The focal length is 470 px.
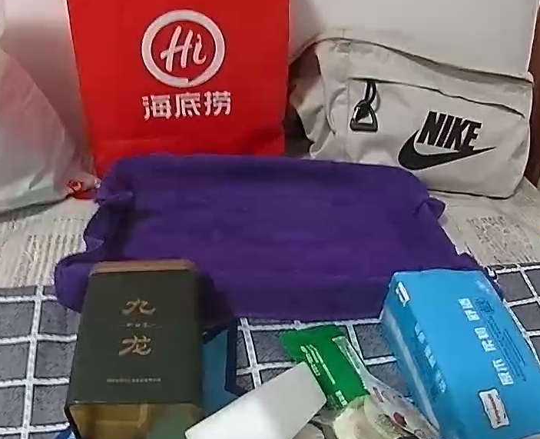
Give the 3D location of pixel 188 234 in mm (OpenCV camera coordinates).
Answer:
(-78, 14, 450)

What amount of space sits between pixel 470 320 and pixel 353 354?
9.4cm

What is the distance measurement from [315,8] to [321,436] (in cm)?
54.2

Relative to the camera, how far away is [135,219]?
18.22 inches

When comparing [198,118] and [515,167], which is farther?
[515,167]

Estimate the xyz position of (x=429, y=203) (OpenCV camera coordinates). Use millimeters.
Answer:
(170, -22, 488)

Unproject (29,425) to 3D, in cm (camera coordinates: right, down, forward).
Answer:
(-15.9, 13.5, 26.4)

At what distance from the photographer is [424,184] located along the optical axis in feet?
1.876

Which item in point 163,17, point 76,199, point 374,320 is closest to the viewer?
point 374,320

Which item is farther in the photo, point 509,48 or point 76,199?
point 509,48

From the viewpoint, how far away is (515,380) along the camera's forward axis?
0.270 m

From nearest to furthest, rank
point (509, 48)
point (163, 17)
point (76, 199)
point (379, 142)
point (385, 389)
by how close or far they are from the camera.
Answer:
point (385, 389), point (163, 17), point (76, 199), point (379, 142), point (509, 48)

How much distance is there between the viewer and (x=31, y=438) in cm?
25.7

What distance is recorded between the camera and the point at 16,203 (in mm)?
446

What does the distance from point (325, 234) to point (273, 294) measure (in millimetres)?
131

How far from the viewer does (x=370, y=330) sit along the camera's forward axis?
1.229 feet

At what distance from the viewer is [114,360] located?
251mm

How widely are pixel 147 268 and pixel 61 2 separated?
1.327 ft

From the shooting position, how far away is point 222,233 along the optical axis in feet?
1.501

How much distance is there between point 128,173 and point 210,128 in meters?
0.104

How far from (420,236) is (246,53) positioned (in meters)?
0.260

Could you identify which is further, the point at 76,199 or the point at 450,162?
the point at 450,162

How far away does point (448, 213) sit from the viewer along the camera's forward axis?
1.772ft
